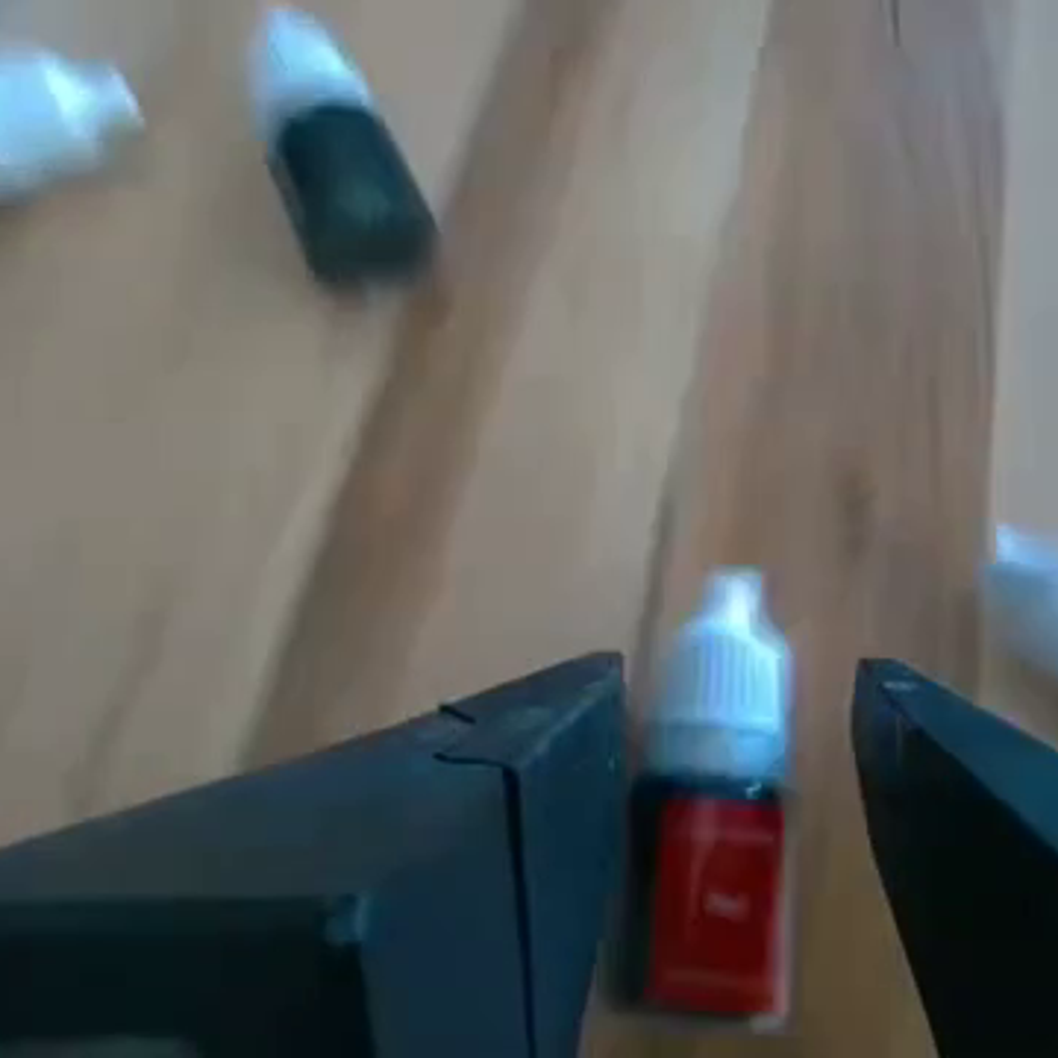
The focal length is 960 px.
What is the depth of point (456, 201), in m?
0.151
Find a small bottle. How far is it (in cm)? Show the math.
Location: (360, 210)
Edge pixels: (275, 176), (380, 124)
Size in pixels = √((380 - 275)² + (176 - 124)²) = 117 px
Real size ≈ 1.7 cm
Distance = focal length × real size / size in pixels = 960 × 1.7 / 117 = 13.9 cm
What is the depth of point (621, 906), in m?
0.105
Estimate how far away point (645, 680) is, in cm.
12.1
